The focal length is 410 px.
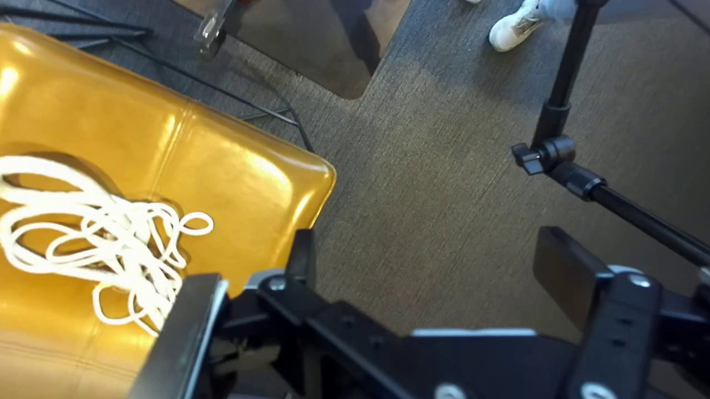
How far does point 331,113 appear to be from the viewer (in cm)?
134.9

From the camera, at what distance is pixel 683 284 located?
1.994 meters

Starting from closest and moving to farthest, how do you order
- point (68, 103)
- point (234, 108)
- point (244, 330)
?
point (244, 330), point (68, 103), point (234, 108)

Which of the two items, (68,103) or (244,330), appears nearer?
(244,330)

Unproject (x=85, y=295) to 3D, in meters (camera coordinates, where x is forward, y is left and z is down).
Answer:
(0.575, 0.381, 0.135)

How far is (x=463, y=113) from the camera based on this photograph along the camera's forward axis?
4.819 feet

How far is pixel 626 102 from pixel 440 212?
0.859 meters

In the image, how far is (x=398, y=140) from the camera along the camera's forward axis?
143.8cm

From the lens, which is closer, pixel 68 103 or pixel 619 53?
pixel 68 103

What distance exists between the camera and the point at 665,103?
1.653 m

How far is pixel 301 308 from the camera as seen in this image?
10.0 centimetres

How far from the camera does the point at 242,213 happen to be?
597mm

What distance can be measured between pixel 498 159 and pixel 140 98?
52.13 inches

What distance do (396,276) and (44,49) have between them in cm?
133.0

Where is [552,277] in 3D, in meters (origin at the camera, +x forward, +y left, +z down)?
(0.144, -0.070, 0.027)

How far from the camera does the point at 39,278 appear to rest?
0.553m

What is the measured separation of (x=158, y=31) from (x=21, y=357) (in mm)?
914

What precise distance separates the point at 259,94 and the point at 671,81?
1611 millimetres

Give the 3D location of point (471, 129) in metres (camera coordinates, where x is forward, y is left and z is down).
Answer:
(1.494, -0.427, -0.261)

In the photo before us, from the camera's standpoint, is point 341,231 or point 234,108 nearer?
point 234,108

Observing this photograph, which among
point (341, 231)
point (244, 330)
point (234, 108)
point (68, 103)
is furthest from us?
point (341, 231)

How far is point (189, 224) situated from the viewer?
0.585m

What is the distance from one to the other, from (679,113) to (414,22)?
1.218 meters
